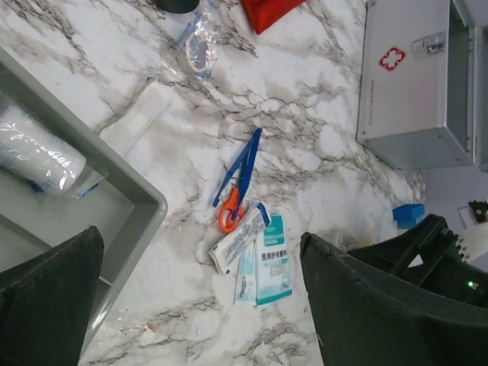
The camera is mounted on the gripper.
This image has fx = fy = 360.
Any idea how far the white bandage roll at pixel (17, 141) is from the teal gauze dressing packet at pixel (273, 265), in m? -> That's roughly 0.276 meters.
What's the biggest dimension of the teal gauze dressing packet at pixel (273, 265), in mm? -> My estimate is 92 millimeters.
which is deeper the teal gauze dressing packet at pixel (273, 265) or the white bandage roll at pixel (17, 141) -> The teal gauze dressing packet.
